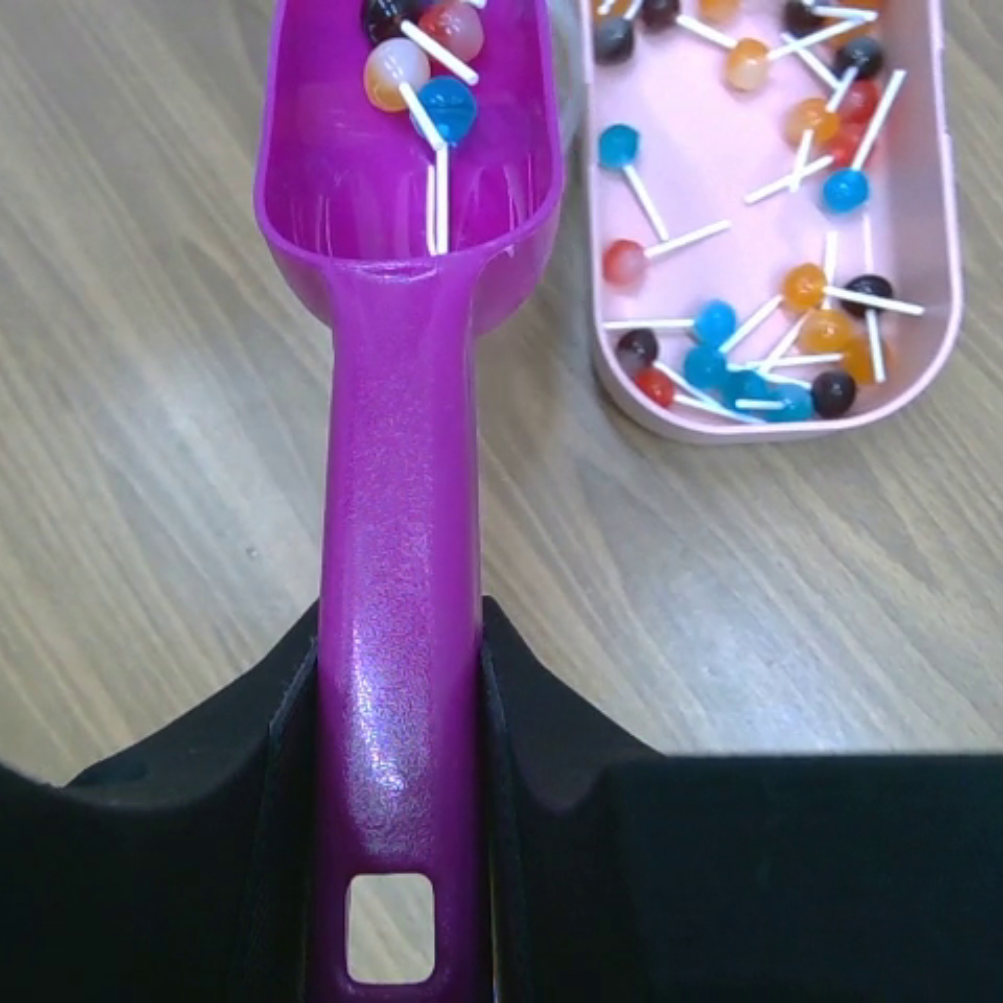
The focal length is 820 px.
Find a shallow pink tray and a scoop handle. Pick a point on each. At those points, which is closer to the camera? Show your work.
Shallow pink tray: at (715, 145), depth ≈ 27.5 cm
Scoop handle: at (400, 607), depth ≈ 10.9 cm
Compare the depths: 10.9 < 27.5
Closer to the camera: scoop handle
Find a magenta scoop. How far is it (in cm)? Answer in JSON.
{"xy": [343, 168], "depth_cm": 17.9}
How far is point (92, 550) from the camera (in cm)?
30.3
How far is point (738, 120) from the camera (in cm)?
27.4
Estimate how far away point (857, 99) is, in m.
0.259
